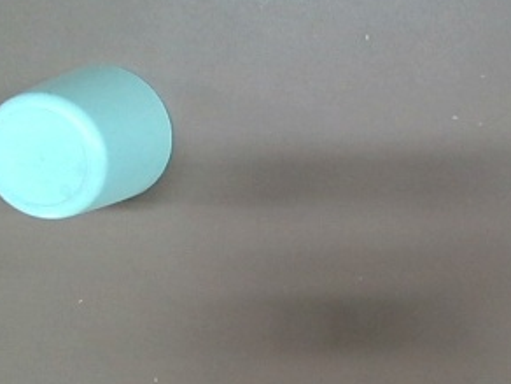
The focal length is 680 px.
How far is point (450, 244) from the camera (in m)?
0.40
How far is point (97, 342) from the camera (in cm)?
41.3
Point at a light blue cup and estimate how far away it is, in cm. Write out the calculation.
Pixel: (81, 142)
Edges: (55, 79), (98, 207)
Size in the image = √((98 − 55)² + (207 − 79)²) = 135 px
True size ≈ 6.1 cm
Distance from the camera = focal length × true size ÷ size in the image = 680 × 6.1 ÷ 135 = 30.7 cm
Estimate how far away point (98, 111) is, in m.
0.31
